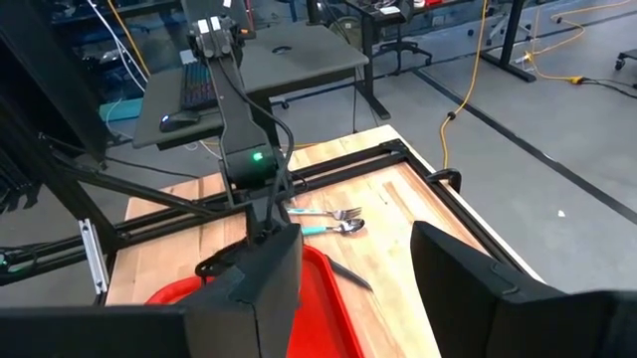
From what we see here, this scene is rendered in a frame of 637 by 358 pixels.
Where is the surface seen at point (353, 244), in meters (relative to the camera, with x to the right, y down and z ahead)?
(0.058, 0.133, 0.654)

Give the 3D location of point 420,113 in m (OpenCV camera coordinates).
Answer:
(0.771, -0.521, 2.609)

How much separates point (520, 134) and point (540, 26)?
91.15 inches

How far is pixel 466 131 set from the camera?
7.677 feet

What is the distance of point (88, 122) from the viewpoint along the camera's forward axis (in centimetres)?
263.1

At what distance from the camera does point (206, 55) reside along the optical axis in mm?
467

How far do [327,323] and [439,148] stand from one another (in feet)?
6.293

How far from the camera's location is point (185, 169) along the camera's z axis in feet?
7.771

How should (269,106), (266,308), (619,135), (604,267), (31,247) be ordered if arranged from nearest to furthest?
(266,308), (31,247), (269,106), (604,267), (619,135)

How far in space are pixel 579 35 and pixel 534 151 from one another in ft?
7.486

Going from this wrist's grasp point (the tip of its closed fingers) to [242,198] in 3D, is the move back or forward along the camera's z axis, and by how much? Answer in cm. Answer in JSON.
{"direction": "forward", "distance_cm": 31.4}

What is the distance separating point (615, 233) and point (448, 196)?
1436 millimetres

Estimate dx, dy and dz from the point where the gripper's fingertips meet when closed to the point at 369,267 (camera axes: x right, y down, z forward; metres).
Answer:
(0.074, 0.148, 0.499)

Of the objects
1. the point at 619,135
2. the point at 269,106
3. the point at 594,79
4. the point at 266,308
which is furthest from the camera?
the point at 594,79

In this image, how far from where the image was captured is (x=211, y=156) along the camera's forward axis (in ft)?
8.046

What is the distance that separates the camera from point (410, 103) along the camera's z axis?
274.1 cm

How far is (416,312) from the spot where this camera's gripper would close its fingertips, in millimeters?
487

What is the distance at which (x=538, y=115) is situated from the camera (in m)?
2.383

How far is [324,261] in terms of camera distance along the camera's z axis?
1.982ft

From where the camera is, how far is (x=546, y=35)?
3.488m

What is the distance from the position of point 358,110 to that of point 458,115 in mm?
795

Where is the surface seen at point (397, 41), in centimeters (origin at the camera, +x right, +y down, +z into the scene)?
(76.0, -143.5, 337.2)

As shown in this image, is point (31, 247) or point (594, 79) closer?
point (31, 247)

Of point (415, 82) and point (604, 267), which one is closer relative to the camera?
point (604, 267)

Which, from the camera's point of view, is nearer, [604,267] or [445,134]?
[604,267]

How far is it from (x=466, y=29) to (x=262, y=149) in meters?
4.308

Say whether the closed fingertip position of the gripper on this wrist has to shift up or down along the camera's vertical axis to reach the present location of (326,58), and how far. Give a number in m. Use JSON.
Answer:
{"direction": "up", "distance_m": 0.424}
